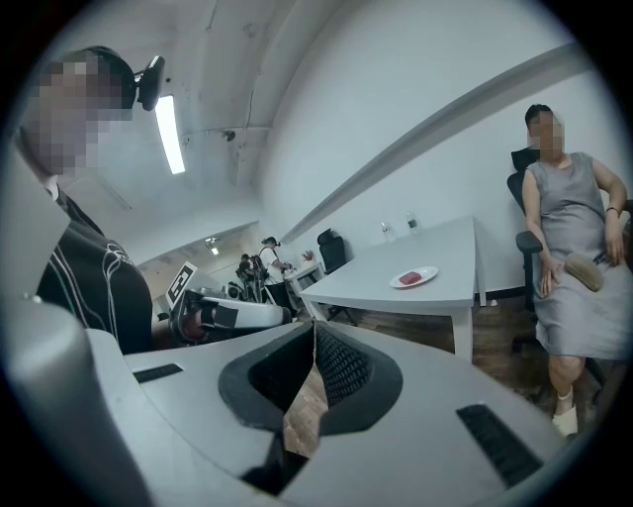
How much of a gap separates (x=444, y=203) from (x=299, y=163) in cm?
164.3

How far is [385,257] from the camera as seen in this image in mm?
921

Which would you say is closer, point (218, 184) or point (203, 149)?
point (203, 149)

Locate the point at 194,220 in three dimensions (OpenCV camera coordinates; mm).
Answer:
(-2355, -588, 2378)

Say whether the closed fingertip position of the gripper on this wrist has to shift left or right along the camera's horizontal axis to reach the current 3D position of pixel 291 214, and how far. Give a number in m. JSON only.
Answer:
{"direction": "left", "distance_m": 0.399}

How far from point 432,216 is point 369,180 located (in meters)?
0.658

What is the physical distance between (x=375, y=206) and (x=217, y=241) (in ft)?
17.186

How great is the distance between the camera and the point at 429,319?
1.057 meters

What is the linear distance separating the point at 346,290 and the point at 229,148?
9.493ft

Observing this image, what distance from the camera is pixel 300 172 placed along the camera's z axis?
5.907 ft

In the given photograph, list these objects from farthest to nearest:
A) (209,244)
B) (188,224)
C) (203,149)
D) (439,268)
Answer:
(209,244), (188,224), (203,149), (439,268)

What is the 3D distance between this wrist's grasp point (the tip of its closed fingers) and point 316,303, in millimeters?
975

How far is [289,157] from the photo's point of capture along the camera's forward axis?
1844 millimetres

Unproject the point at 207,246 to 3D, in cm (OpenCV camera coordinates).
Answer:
(-377.1, -16.5, 447.8)

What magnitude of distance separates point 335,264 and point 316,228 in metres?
0.637

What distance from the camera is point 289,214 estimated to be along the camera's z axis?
2.356m

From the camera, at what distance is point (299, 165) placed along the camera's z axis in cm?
176.2

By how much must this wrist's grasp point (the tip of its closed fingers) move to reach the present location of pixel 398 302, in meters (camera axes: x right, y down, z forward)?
(0.256, 0.106, 0.307)

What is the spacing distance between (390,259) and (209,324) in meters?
0.883

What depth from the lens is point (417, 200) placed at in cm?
105.6

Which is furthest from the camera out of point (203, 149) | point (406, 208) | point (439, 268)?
point (203, 149)

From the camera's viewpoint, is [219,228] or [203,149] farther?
[219,228]

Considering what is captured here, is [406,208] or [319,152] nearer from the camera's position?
[406,208]

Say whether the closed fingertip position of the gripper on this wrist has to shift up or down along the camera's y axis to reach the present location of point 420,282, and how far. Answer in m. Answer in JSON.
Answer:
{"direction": "down", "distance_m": 0.047}

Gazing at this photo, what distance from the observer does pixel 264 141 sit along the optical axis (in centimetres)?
210.8

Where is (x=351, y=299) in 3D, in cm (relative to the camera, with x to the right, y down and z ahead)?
(14.5, 20.3, 59.8)

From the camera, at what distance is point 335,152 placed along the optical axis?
4.286ft
